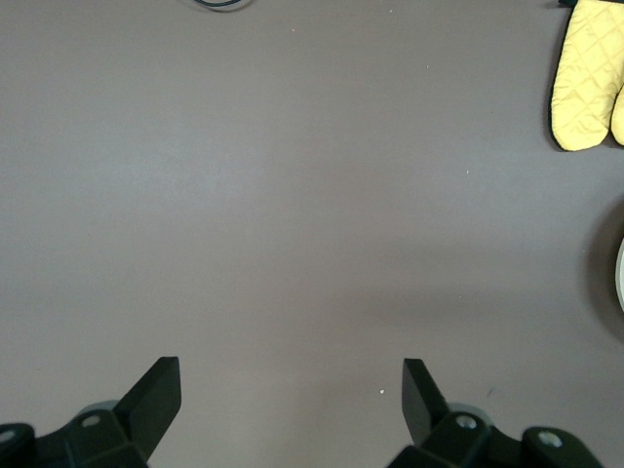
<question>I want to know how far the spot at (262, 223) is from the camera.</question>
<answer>61.2 cm.</answer>
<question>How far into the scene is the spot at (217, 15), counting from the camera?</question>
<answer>58.4 cm.</answer>
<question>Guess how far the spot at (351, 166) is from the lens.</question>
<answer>60.7 cm.</answer>
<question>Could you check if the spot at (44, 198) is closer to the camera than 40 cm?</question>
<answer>No.</answer>
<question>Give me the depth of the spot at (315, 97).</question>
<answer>59.7 cm.</answer>
